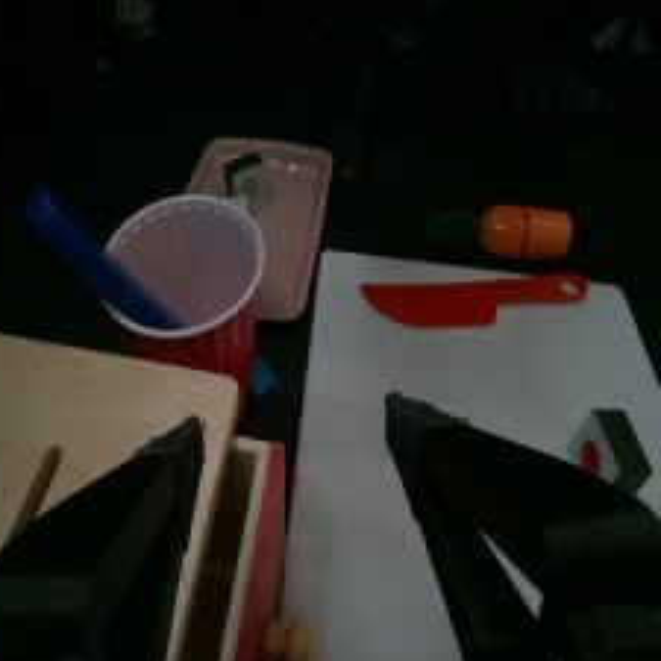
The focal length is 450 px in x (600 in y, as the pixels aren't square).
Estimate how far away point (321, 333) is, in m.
0.345
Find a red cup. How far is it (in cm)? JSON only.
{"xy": [204, 257], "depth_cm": 28.9}
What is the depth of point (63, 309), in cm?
36.9
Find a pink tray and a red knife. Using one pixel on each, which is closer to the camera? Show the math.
Pink tray: at (292, 221), depth ≈ 41.7 cm
Red knife: at (468, 304), depth ≈ 35.5 cm
Compare the depths: 35.5 < 41.7
Closer: red knife
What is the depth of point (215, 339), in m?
0.229
